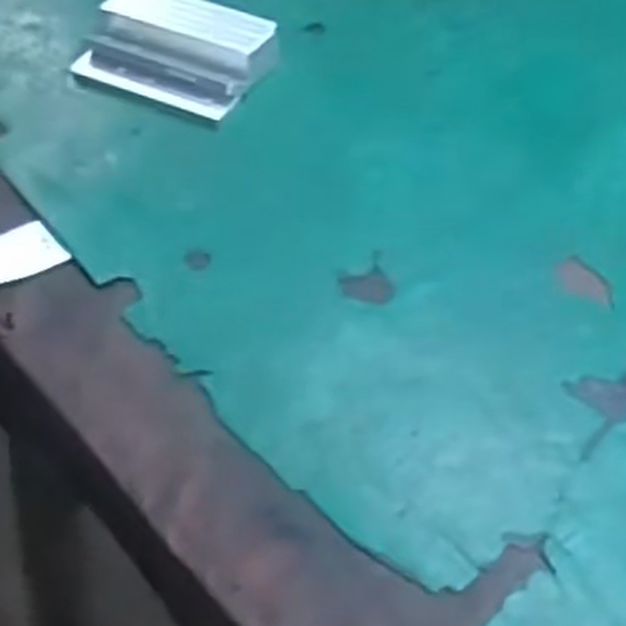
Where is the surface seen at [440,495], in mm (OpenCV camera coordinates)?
(83, 117, 617)

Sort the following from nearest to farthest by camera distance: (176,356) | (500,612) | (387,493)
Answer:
(500,612) < (387,493) < (176,356)

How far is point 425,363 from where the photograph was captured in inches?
27.11

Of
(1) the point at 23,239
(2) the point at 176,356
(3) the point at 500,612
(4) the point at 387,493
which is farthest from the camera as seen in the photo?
(1) the point at 23,239

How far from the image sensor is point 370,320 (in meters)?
0.71

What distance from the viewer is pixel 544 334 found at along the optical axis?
693 mm

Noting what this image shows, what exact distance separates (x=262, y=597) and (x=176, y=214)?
325 millimetres

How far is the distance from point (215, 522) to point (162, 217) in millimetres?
272

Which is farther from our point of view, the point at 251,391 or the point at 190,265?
the point at 190,265

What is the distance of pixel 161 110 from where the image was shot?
869 millimetres

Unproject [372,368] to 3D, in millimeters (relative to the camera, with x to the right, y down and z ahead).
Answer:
(43, 40, 688)

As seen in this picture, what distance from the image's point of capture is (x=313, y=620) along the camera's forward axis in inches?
22.51

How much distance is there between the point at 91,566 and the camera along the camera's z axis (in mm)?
1280

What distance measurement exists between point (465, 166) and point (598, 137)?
0.381ft

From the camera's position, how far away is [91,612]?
1273 millimetres

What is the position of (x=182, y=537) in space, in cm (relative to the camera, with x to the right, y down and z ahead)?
(-7.9, 13.9, 60.4)

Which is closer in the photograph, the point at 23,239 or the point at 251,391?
the point at 251,391

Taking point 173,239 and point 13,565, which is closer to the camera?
point 173,239

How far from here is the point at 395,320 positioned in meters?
0.71

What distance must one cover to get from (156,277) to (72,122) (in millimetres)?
216

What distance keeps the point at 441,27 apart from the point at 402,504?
0.48m

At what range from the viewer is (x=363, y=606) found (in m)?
0.57

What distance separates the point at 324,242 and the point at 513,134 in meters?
0.19
